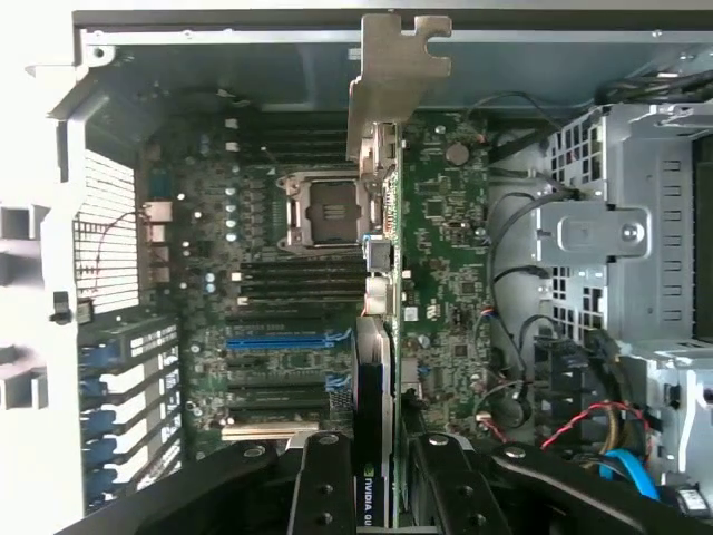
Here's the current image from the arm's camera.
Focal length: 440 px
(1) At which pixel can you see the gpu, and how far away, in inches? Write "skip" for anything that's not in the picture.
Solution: (372, 368), 5.1 in
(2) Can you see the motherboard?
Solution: Yes
